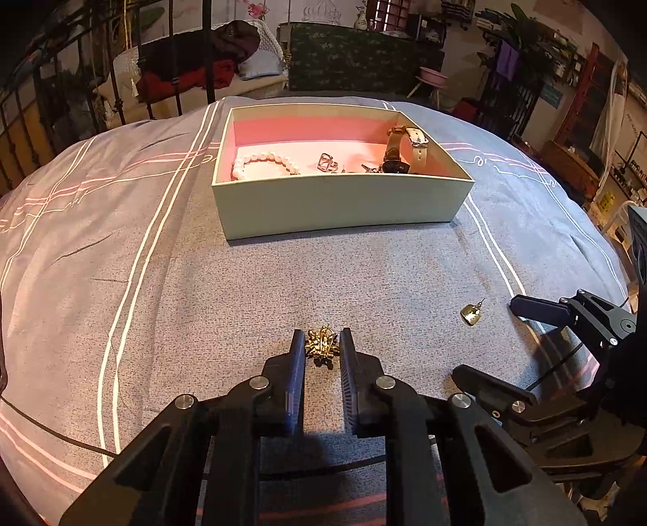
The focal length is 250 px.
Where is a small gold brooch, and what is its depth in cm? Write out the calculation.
Pixel: (322, 347)
Edge pixels: (321, 326), (321, 365)
Size in pixels = 365 − 326 = 39 px
Actual size ≈ 2.1 cm
Distance from the camera = focal length × actual size / size in pixels = 250 × 2.1 / 39 = 13.5 cm
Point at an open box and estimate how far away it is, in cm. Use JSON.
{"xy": [340, 198], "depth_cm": 15.8}
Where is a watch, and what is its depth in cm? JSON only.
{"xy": [404, 148], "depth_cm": 21.5}
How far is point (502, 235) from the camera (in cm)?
20.2
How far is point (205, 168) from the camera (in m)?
0.228
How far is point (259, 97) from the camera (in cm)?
111.7
